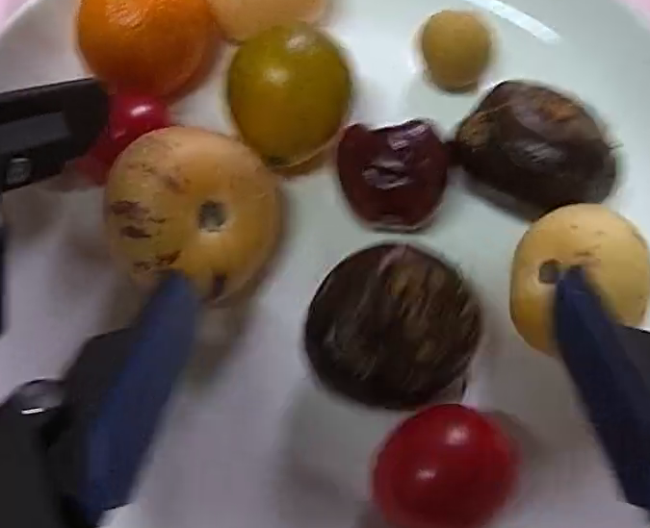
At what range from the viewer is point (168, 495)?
0.148 metres

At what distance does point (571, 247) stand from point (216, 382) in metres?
0.098

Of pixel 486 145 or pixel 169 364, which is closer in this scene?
pixel 169 364

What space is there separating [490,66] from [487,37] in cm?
1.6

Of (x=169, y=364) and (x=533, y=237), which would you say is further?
(x=533, y=237)

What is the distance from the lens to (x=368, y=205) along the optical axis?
6.29 inches

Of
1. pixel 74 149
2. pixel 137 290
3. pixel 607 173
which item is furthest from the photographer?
pixel 137 290

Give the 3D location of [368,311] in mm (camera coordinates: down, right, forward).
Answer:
(11, 10, 139)

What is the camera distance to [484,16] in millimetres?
188

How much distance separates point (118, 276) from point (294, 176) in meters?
0.062

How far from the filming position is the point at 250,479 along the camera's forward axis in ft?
0.490

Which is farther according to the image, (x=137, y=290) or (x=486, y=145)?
(x=137, y=290)

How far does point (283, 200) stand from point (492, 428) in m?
0.091

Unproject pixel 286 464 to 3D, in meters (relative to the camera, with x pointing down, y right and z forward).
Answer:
(0.053, -0.011, 0.150)

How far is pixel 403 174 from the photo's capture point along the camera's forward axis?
0.154m

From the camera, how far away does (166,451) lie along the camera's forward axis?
6.02 inches

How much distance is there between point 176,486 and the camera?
0.149 m

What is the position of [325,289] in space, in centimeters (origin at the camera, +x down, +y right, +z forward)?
(0.6, 0.0, 14.5)

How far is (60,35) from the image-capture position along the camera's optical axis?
187mm

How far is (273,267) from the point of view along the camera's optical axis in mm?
170

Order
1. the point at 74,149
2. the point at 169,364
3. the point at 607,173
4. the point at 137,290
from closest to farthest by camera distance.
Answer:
the point at 169,364
the point at 74,149
the point at 607,173
the point at 137,290

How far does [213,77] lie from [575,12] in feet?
0.417
